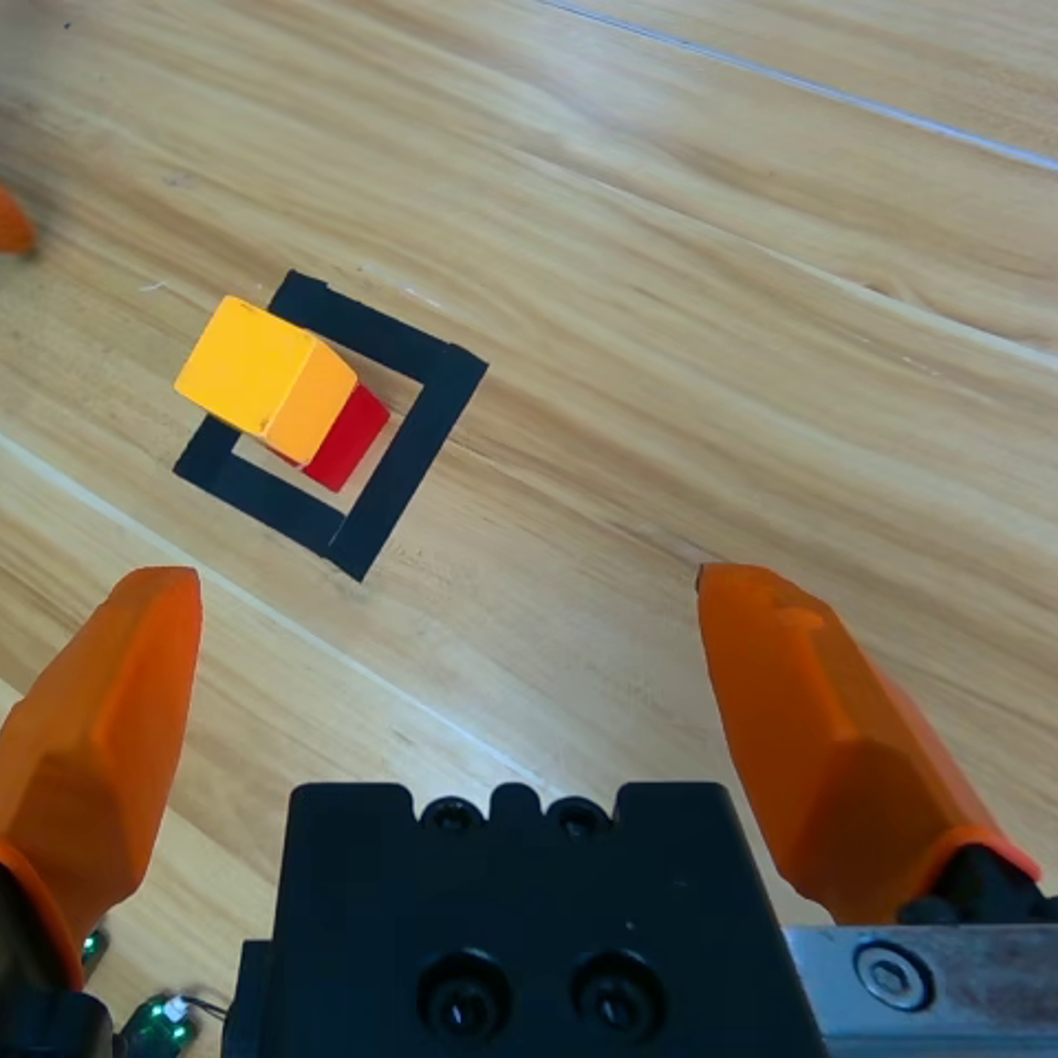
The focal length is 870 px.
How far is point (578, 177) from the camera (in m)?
0.353
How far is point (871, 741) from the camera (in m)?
0.102
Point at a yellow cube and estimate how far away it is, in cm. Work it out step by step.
Position in the image: (256, 373)
Edges: (202, 339), (335, 417)
Size in pixels = sqrt((335 - 202)**2 + (417 - 339)**2) = 154 px
Physical size ~ 5.2 cm
Depth = focal length * physical size / size in pixels = 870 * 5.2 / 154 = 29.4 cm
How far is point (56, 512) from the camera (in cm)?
38.9
